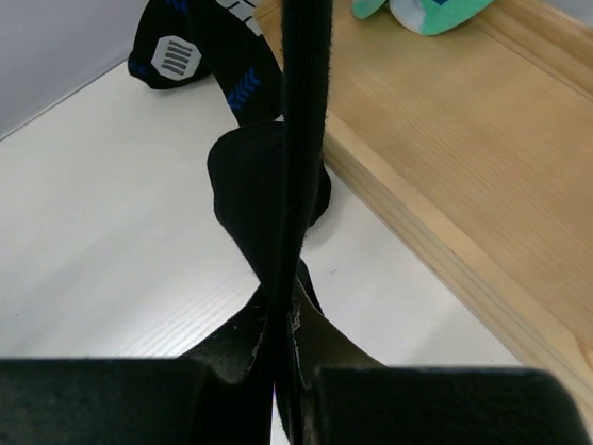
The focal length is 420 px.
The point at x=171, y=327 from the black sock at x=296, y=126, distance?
28.9 centimeters or so.

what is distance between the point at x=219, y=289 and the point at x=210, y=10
It comes to 20.2 centimeters.

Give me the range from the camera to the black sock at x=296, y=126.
The camera is 7.4 centimeters from the black sock at x=296, y=126.

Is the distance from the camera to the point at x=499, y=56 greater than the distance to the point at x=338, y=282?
Yes.

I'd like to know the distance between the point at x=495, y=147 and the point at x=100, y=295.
36.2 centimeters

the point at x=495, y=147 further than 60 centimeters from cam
No.

